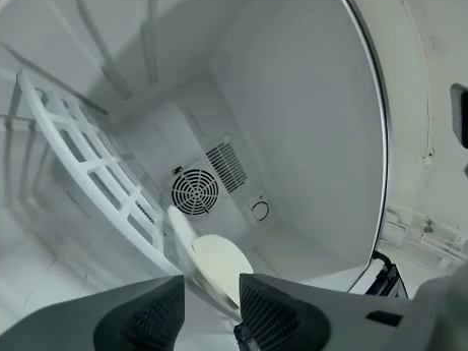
Do you know how wide the round fan grille is? Use m. Format: JSON
=> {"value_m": 0.079}
Estimate depth: the round fan grille. Use m. Format: JSON
=> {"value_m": 0.244}
